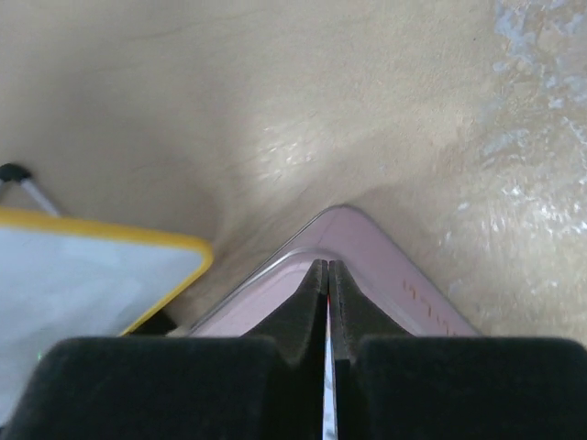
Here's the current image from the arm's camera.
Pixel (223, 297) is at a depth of 0.286 m.
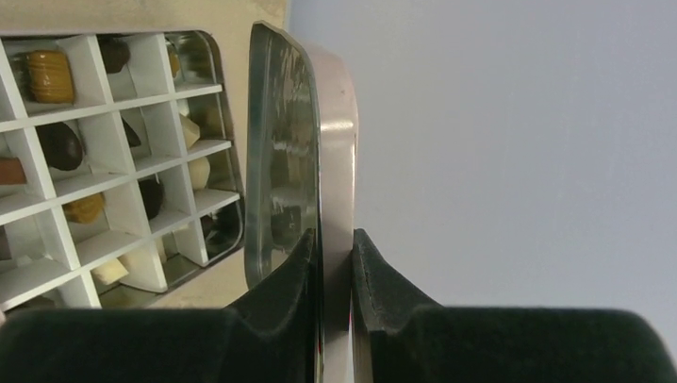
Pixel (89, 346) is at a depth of 0.032 m.
